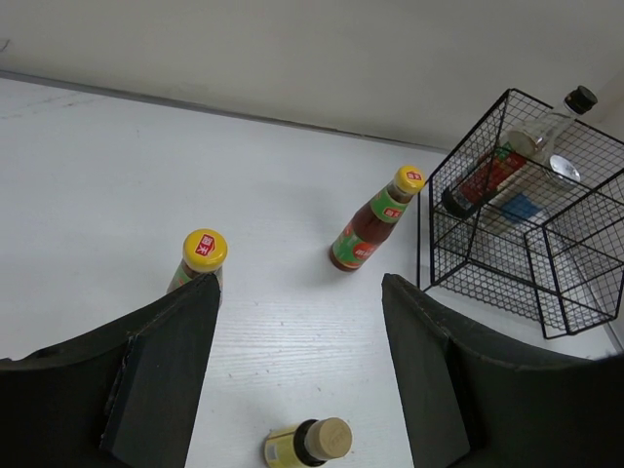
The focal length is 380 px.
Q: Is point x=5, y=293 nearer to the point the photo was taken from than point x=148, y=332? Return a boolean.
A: False
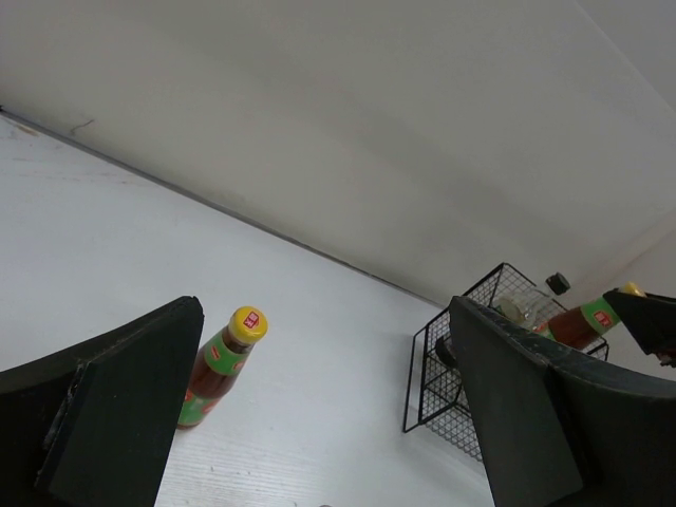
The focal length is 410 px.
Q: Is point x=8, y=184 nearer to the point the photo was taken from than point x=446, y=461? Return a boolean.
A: True
